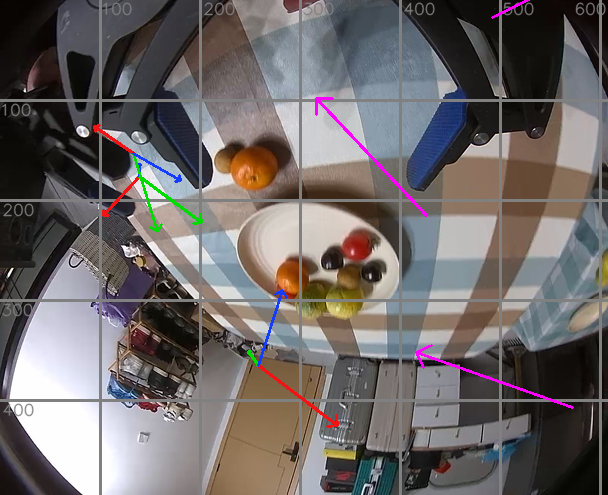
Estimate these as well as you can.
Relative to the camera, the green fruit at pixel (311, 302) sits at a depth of 354 millimetres.
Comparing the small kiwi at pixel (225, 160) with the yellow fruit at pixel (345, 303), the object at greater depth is the yellow fruit.
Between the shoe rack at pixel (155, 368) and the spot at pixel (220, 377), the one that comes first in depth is the shoe rack at pixel (155, 368).
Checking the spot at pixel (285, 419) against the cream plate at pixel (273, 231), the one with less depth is the cream plate at pixel (273, 231).
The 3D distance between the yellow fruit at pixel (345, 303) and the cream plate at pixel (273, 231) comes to 142 millimetres.
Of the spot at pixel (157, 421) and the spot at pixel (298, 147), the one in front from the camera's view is the spot at pixel (298, 147).
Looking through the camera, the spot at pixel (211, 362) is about 2401 millimetres away.
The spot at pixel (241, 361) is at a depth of 2913 millimetres.
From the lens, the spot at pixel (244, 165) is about 209 millimetres away.
